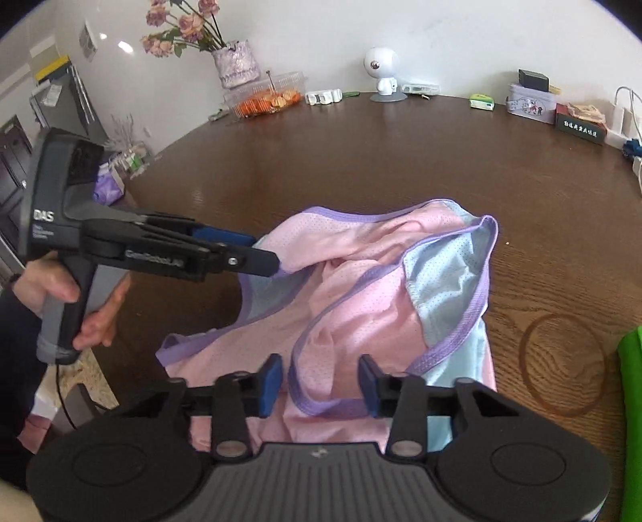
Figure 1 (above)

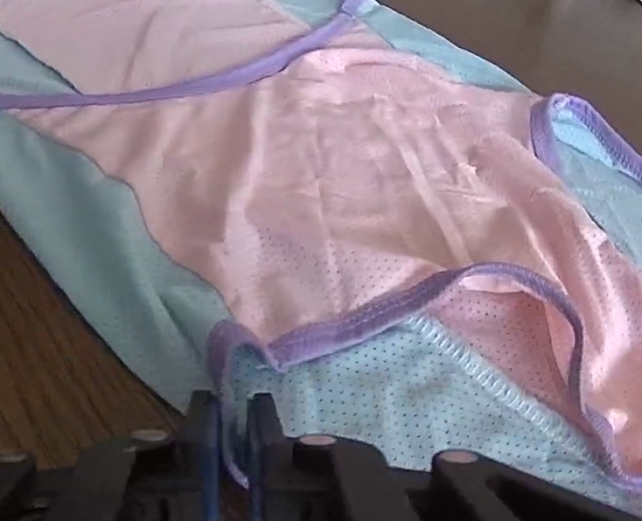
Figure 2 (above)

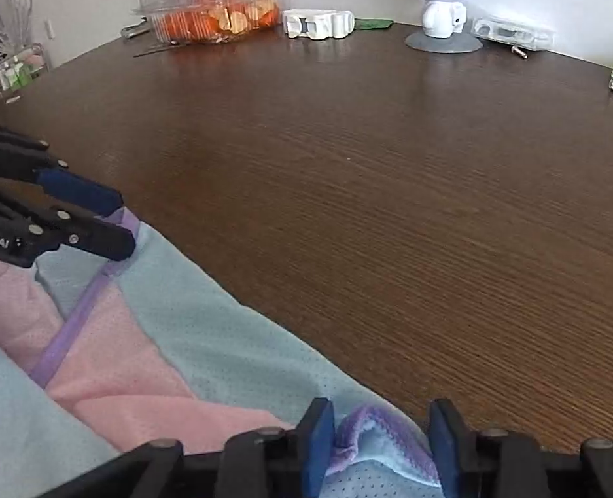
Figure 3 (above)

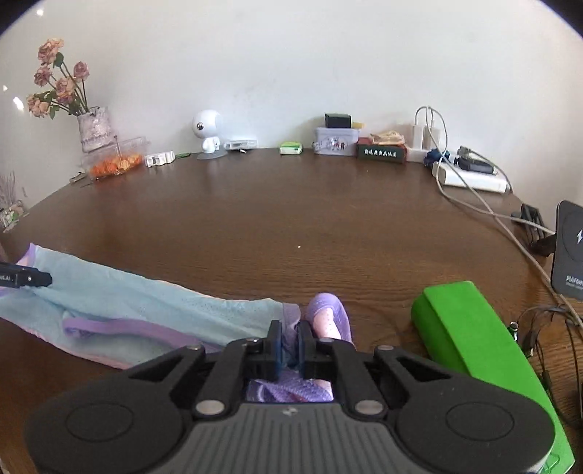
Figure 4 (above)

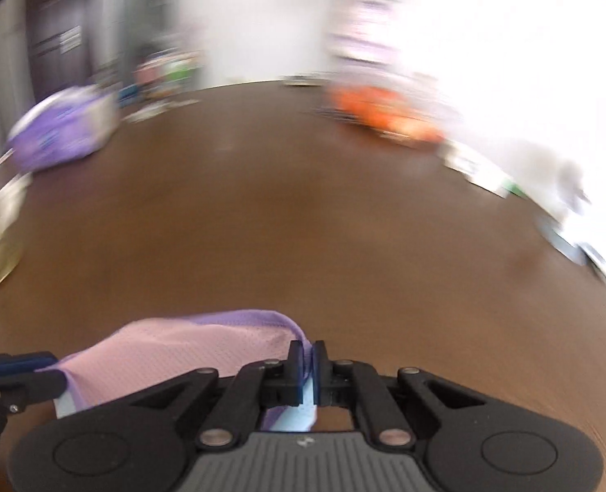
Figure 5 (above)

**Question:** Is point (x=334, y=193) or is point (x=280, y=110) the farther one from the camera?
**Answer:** Point (x=280, y=110).

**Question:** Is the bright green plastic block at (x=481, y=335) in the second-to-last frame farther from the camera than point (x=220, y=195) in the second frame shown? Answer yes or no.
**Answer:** No.

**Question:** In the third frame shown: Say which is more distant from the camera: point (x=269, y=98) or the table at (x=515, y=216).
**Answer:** Point (x=269, y=98).

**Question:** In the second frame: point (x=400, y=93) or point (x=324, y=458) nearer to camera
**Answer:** Point (x=324, y=458).

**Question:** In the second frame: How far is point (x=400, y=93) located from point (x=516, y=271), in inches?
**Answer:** 5.5 in.

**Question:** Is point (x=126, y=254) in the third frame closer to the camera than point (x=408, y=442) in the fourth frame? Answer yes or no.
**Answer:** No.

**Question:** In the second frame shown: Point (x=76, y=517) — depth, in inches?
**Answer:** 2.7 in.

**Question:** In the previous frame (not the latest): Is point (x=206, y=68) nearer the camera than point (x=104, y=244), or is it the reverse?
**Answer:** Point (x=104, y=244).

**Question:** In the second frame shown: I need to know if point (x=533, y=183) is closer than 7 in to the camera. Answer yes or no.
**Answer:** No.

